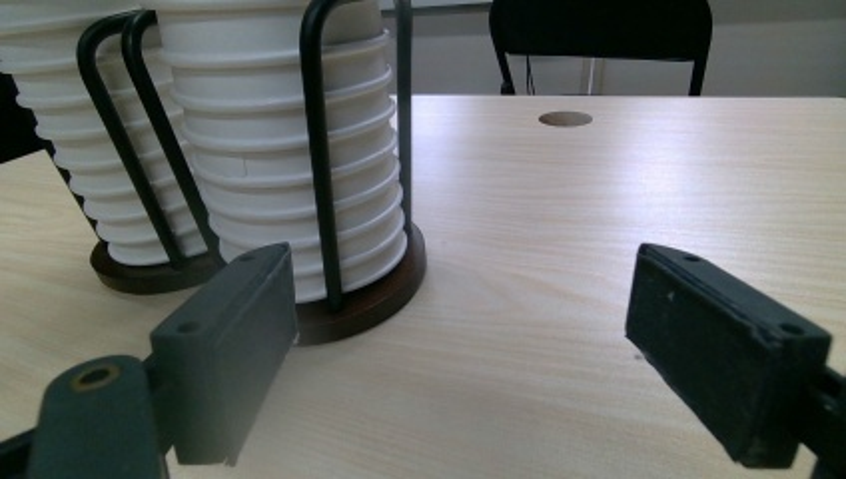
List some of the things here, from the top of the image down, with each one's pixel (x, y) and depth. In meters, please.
- black folding chair: [673, 30]; 0.780 m
- stack of white cups: [38, 38]; 0.171 m
- stack of white cups: [234, 64]; 0.137 m
- black wire cup holder: [342, 314]; 0.184 m

